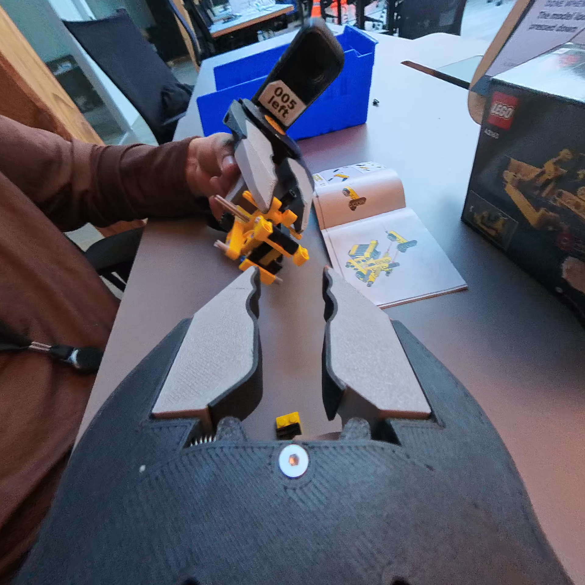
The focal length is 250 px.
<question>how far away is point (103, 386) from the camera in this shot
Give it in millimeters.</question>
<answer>224</answer>
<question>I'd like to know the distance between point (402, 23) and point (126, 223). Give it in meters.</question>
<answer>1.679</answer>
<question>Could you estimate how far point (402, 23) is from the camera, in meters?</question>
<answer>1.271</answer>
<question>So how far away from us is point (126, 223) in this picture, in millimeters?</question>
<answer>845</answer>
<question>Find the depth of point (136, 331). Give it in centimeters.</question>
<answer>25.6</answer>
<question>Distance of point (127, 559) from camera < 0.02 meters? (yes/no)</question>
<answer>No.</answer>
